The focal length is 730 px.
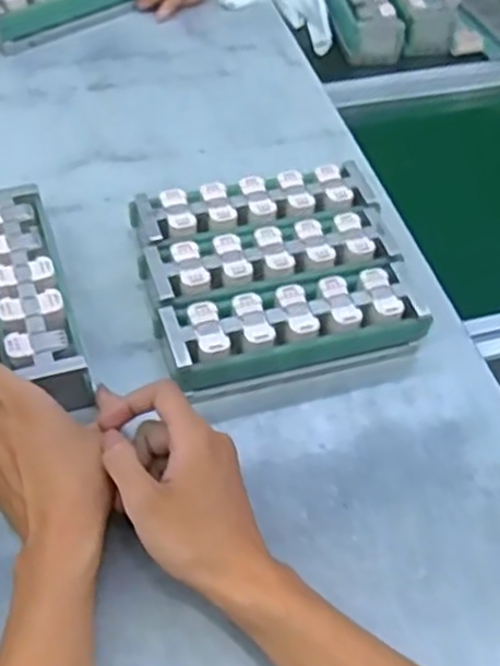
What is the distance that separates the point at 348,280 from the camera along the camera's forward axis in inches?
21.81

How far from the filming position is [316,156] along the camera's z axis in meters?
0.709

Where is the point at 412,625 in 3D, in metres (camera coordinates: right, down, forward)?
(0.100, 0.180, 0.435)

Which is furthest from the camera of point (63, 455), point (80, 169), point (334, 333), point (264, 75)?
point (264, 75)

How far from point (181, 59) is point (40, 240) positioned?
1.088 feet

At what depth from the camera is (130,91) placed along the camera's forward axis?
2.515 feet

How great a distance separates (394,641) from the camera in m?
0.427

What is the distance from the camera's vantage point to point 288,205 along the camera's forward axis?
0.607m

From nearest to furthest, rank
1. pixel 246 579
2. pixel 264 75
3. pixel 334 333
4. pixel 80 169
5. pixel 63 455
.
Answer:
1. pixel 246 579
2. pixel 63 455
3. pixel 334 333
4. pixel 80 169
5. pixel 264 75

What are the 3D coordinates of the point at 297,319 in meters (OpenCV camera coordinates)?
(0.033, -0.008, 0.523)

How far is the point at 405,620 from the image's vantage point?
436 millimetres

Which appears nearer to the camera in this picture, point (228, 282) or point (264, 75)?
point (228, 282)

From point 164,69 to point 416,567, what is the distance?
0.569m

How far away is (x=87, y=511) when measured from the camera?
0.419 meters

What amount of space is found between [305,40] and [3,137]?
38.3cm

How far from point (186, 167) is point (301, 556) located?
1.260ft

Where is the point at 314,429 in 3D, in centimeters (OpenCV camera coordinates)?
(4.6, 7.0, 51.9)

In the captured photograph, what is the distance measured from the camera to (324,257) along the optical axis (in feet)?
1.844

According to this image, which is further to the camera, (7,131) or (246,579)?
(7,131)

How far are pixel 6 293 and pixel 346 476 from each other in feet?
0.893

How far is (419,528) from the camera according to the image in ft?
1.568

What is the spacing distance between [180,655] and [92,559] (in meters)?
0.078

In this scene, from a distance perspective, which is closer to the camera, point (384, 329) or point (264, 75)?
point (384, 329)
